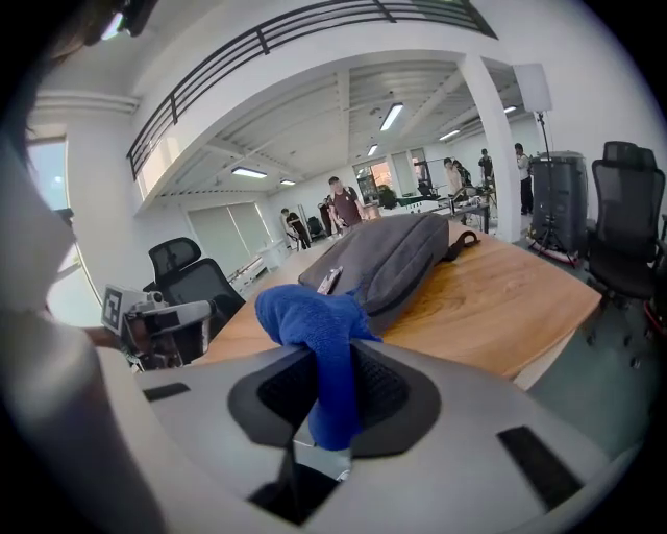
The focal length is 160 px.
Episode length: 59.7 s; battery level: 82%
Is the blue cloth seen at (310, 319) nearer to the camera than the surface at (237, 225), or the other way round? Answer: The blue cloth seen at (310, 319)
How far from the camera would you say the surface at (401, 316) is? Answer: 0.29m
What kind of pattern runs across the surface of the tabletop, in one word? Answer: Woodgrain
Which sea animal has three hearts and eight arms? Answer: An octopus
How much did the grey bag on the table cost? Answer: I can't tell from the photo how much the bag cost.
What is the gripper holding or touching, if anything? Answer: The gripper is holding a blue cloth.
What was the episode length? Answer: The episode length was 59.7 s.
